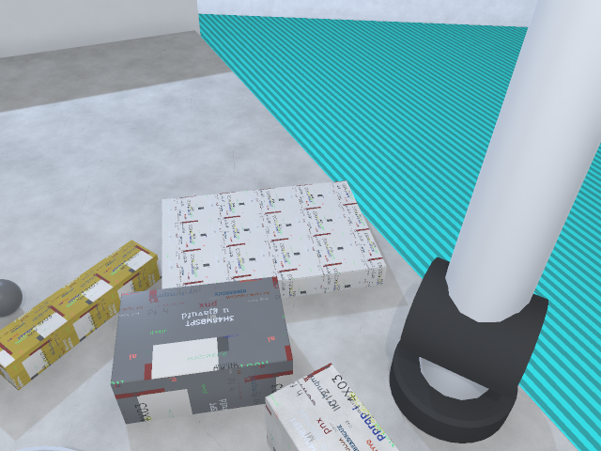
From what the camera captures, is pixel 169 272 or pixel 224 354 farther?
pixel 169 272

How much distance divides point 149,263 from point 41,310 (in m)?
0.115

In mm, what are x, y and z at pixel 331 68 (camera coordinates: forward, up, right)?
(2589, 796, 159)

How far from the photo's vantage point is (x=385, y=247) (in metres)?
0.642

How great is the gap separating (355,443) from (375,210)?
137.8cm

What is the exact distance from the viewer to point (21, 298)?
21.31 inches

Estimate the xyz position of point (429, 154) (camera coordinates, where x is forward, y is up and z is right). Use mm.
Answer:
(1992, 276, 503)

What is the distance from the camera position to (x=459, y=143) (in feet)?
6.765

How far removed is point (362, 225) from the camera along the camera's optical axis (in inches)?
24.74

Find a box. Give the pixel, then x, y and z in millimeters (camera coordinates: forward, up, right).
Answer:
[200, 349], at (443, -107, -87)

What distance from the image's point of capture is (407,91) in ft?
7.894

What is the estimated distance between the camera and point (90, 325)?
0.525 meters

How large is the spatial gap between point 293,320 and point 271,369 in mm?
113

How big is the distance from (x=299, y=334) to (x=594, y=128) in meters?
0.336

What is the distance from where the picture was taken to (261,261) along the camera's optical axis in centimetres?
57.7

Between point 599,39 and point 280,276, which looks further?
point 280,276

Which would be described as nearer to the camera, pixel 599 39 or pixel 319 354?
pixel 599 39

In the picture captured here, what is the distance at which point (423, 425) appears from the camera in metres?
0.449
